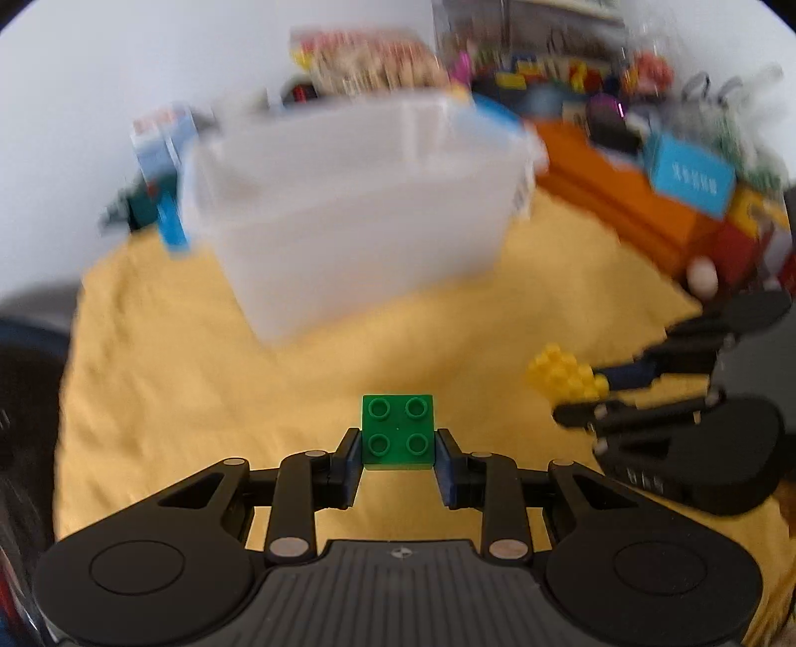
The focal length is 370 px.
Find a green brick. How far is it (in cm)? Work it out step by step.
Pixel: (397, 431)
Edge pixels: (398, 394), (398, 469)
Span in the image = 469 - 394 = 75 px
Real span ≈ 3.1 cm
Depth = focal length × real span / span in the image = 370 × 3.1 / 75 = 15.3 cm
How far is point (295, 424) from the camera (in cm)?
23.9
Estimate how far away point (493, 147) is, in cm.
29.8
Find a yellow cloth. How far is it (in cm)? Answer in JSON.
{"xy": [199, 378], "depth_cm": 26.9}
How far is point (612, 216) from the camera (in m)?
0.392
